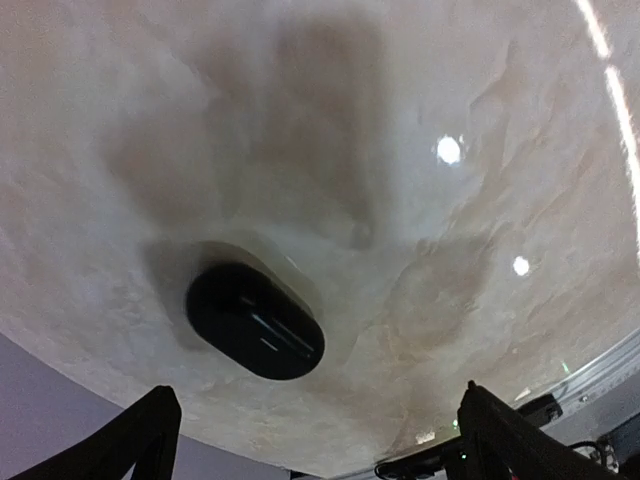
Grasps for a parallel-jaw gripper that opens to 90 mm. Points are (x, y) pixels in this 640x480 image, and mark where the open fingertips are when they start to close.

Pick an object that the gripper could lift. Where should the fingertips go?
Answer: [[174, 317], [353, 307]]

